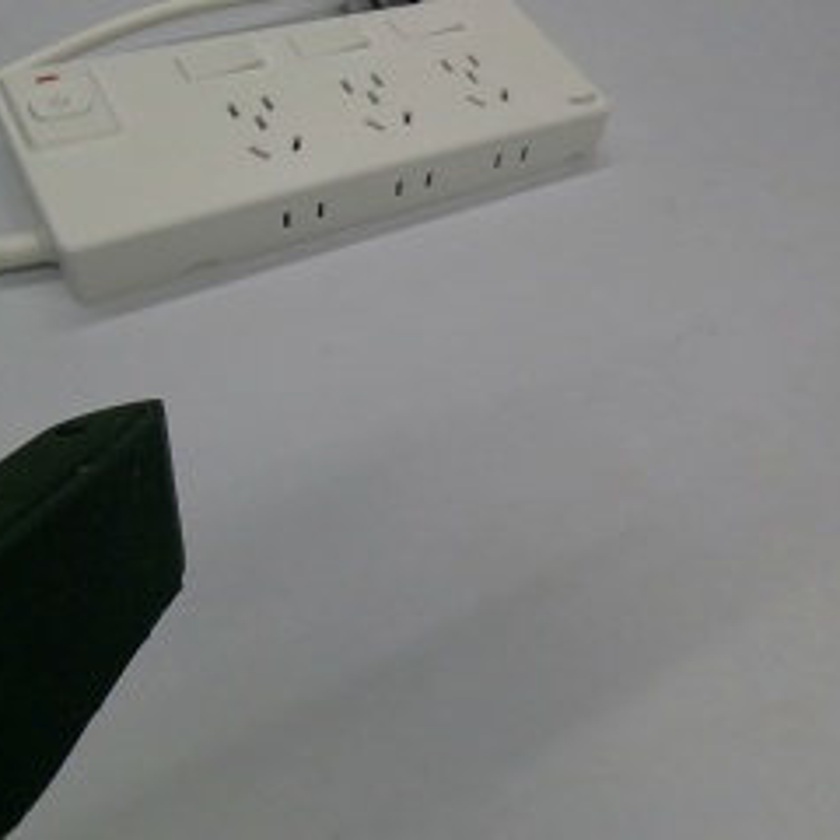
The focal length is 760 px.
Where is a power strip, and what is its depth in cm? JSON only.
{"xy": [211, 148], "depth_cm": 25.3}
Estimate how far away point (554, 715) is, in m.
0.20
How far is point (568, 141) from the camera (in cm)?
31.0
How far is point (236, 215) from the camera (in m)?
0.24
